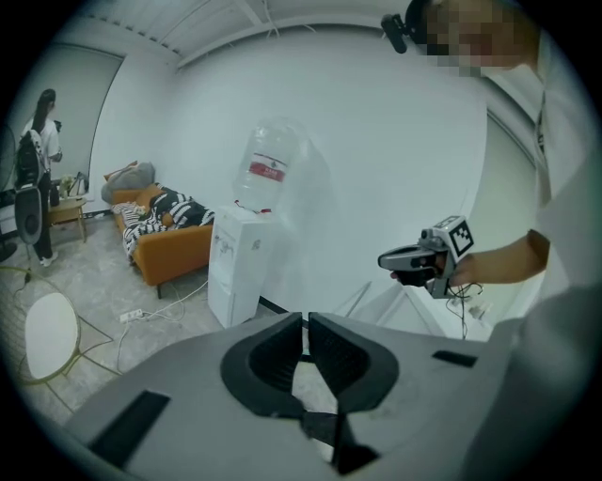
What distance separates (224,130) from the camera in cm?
99.4

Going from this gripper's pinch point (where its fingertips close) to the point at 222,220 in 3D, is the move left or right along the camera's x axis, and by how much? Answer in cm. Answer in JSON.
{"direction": "left", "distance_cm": 44.7}

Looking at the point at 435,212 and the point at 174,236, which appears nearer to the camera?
the point at 435,212

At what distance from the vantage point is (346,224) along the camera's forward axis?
2.866 feet

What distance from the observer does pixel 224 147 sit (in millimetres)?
1027

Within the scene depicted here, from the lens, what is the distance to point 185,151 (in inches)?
47.24

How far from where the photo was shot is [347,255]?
0.91 metres

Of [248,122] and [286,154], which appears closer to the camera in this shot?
[286,154]

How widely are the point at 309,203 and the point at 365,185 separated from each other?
1.202 feet

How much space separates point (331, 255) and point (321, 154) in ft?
2.19

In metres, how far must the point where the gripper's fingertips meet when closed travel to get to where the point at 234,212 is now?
0.71

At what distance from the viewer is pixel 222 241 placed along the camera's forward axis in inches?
28.45

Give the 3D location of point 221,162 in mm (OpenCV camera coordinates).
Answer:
(-726, -681, 1062)

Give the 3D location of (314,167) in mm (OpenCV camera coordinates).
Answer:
(70, -460, 857)

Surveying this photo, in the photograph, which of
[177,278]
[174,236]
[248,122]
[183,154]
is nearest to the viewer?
[174,236]

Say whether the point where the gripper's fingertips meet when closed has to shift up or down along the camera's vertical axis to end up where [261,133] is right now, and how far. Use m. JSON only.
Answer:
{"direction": "up", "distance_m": 0.559}

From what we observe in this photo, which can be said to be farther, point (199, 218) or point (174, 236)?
point (199, 218)

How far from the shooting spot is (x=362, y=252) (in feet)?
2.88

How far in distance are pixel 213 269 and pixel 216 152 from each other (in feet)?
3.40

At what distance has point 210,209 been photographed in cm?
119.9

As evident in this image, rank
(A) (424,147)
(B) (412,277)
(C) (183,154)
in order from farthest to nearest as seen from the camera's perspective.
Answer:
(C) (183,154)
(A) (424,147)
(B) (412,277)

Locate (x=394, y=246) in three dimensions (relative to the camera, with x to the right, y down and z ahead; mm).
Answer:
(572, 49, 807)

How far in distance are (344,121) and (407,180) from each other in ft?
1.77

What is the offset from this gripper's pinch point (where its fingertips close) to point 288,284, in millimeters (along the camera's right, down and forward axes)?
(-132, 310, 991)

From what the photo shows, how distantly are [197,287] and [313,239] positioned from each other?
115.2cm

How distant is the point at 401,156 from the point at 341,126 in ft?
1.35

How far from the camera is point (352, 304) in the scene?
97.3 centimetres
